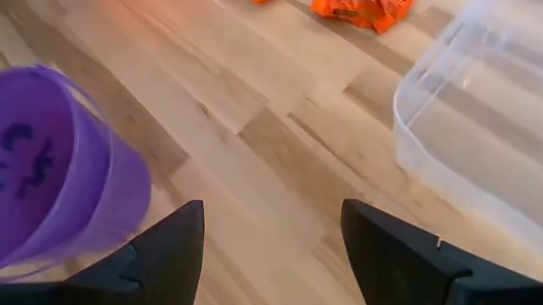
1. Estimate how far the purple bucket @ x=14, y=185 sits to the left or right of the gripper tips.
left: 226mm
2. depth from camera for the purple bucket @ x=14, y=185
around 305mm
